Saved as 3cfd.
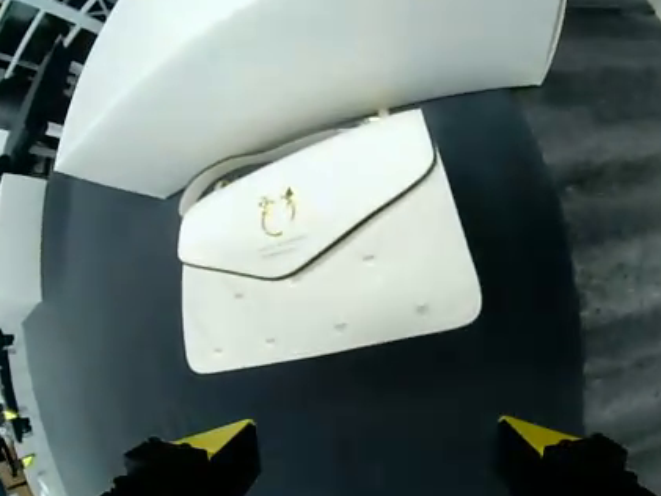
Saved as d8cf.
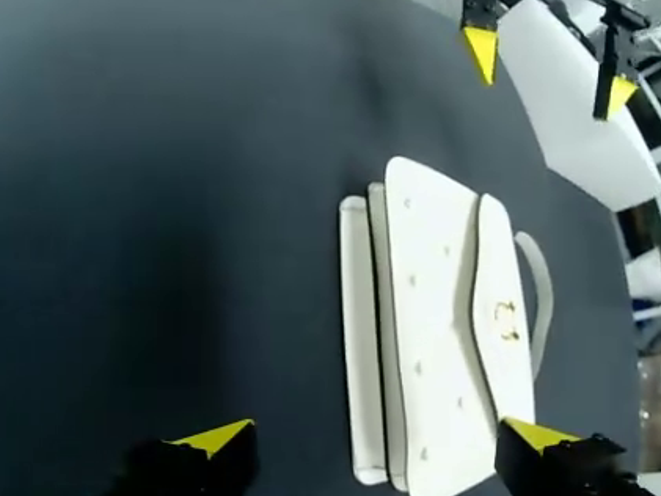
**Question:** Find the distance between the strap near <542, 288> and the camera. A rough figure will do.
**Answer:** Around 30 cm.

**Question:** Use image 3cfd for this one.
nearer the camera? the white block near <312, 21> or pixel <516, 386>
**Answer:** The white block near <312, 21>.

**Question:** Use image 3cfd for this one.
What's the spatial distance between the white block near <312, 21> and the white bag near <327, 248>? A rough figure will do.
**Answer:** Around 13 cm.

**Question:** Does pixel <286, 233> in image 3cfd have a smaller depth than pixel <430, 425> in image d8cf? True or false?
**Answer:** False.

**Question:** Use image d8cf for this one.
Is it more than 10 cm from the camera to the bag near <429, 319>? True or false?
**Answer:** True.

